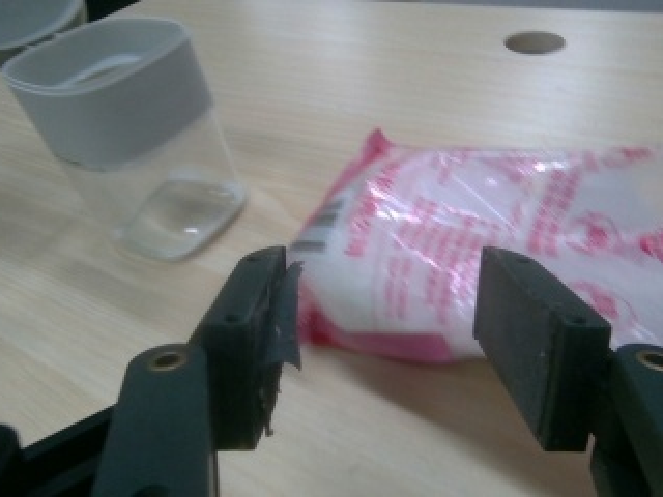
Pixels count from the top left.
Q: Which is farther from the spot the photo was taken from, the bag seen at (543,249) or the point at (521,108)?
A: The point at (521,108)
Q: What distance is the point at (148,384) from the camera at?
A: 6.2 cm
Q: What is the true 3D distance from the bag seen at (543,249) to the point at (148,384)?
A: 14.6 cm
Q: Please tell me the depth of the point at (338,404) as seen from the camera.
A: 18.3 cm
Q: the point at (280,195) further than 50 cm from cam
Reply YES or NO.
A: NO
